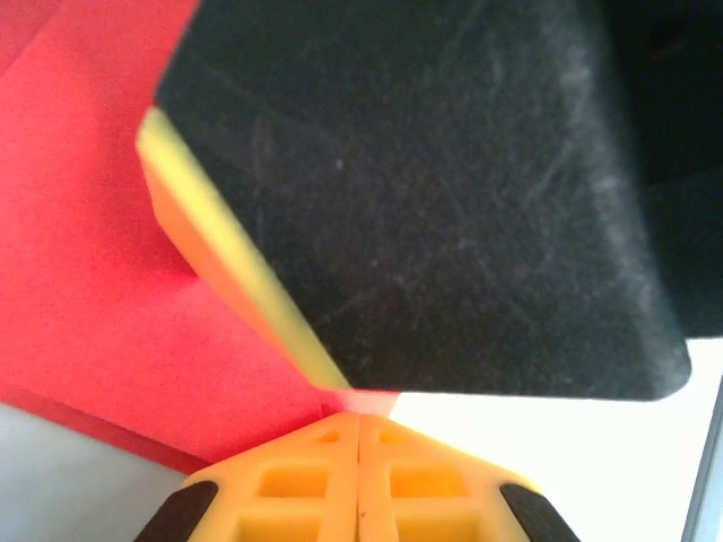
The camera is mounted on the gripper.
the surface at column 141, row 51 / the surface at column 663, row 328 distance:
3.3 inches
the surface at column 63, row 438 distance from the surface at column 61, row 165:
1.6 inches
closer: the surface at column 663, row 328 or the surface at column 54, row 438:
the surface at column 663, row 328
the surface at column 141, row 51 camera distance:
2.9 inches
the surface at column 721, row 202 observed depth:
1.3 inches
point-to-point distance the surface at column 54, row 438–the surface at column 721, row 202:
3.3 inches
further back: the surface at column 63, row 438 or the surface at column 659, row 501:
the surface at column 659, row 501
